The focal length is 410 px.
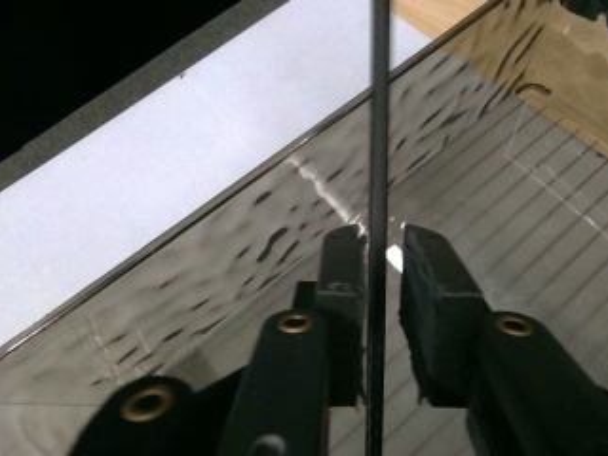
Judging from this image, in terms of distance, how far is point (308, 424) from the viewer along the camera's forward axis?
0.162 ft

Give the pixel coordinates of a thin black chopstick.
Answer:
(377, 143)

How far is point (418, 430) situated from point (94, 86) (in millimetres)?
1085

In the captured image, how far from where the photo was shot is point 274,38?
0.858ft

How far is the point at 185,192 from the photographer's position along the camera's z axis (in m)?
0.226

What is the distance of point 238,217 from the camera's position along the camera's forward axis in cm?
14.0

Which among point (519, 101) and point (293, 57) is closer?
point (519, 101)

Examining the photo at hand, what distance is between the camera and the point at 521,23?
0.167 metres

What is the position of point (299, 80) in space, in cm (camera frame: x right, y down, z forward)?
(-0.2, -8.7, 24.4)

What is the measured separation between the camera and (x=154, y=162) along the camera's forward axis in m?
0.238

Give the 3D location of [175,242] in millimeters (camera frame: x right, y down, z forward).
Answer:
(-38, 4, 128)

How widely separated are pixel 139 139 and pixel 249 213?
138 mm

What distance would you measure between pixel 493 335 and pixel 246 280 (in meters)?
0.125

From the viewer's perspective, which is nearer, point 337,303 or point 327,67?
point 337,303

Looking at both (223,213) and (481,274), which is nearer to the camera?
(223,213)

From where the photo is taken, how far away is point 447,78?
0.530ft

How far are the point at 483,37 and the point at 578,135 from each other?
80mm

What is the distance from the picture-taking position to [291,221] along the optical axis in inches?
6.45
